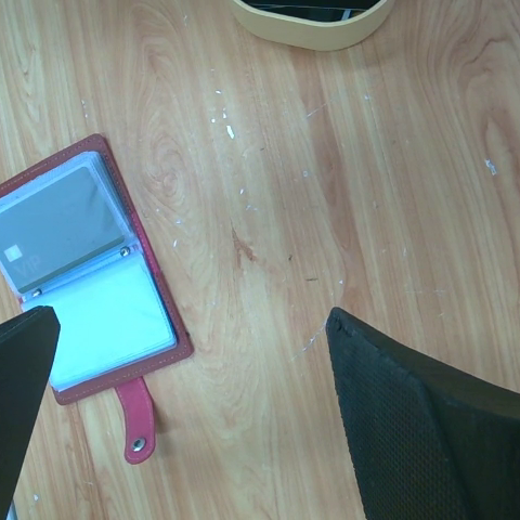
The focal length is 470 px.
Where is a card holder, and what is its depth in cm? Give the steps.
Position in the image: (86, 271)
Opposite edges: (33, 166), (154, 427)
Size in pixels = √((154 - 33)² + (427 - 166)²) = 288 px
Real size ≈ 19.3 cm
Distance = focal length × real size / size in pixels = 470 × 19.3 / 288 = 31.5 cm
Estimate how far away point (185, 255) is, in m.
0.303
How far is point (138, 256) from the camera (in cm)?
30.2
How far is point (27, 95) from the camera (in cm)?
32.5
